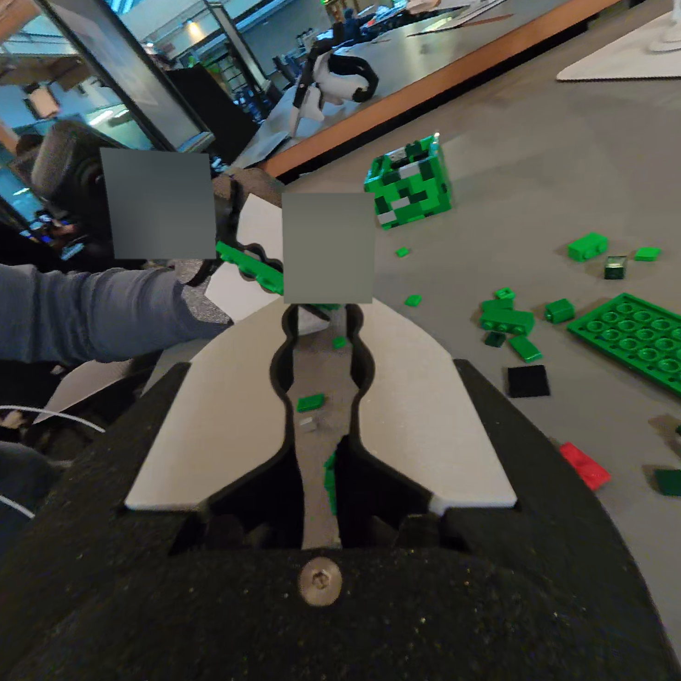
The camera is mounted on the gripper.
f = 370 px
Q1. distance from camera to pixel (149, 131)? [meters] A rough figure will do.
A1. Approx. 0.50 m.

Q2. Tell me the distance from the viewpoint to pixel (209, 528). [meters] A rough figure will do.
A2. Approx. 0.06 m.

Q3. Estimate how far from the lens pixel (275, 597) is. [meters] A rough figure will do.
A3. Approx. 0.05 m.

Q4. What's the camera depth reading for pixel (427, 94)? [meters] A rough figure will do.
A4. Approx. 0.58 m.

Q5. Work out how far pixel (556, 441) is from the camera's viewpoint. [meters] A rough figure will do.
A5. Approx. 0.15 m.

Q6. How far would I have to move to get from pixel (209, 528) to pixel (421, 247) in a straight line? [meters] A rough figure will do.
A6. Approx. 0.28 m.

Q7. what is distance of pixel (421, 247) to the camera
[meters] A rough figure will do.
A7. Approx. 0.30 m.

